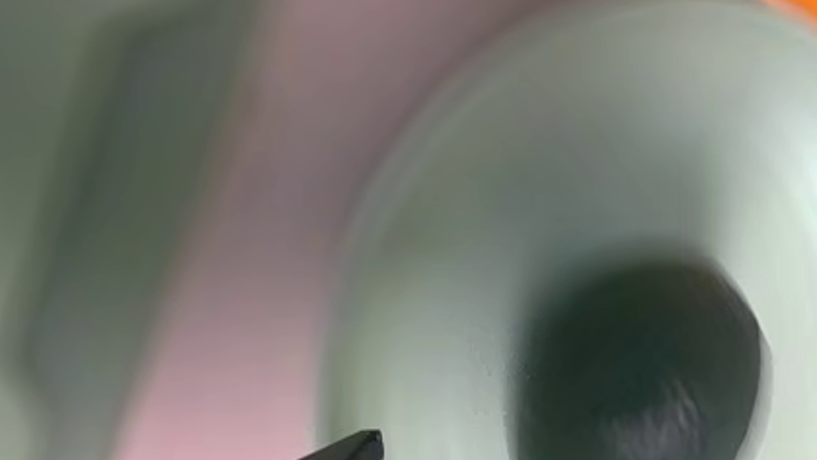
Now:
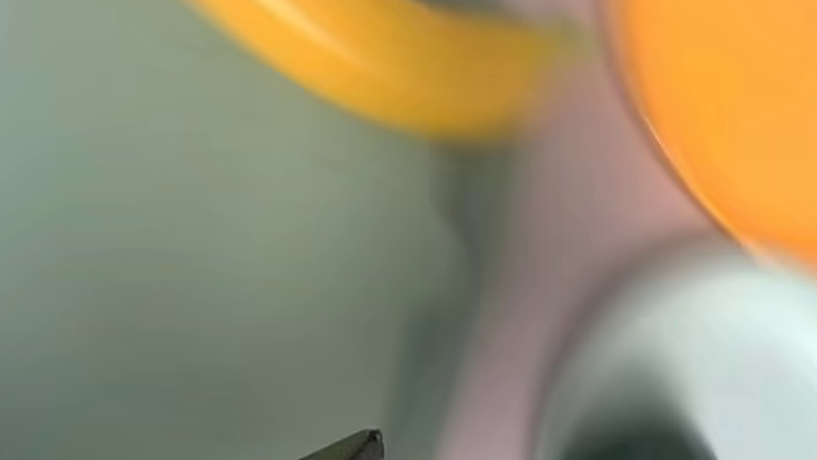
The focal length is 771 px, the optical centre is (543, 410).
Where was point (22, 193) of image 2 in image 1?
out of view
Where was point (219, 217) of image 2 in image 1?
out of view
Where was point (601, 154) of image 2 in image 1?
out of view
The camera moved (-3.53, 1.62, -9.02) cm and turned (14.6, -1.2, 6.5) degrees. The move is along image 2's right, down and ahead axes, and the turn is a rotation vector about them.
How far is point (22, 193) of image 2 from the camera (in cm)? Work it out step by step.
In image 1: out of view, so can't triangulate
Depth ≈ 18.7 cm
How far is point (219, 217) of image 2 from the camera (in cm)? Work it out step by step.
In image 1: out of view, so can't triangulate
Depth ≈ 20.8 cm
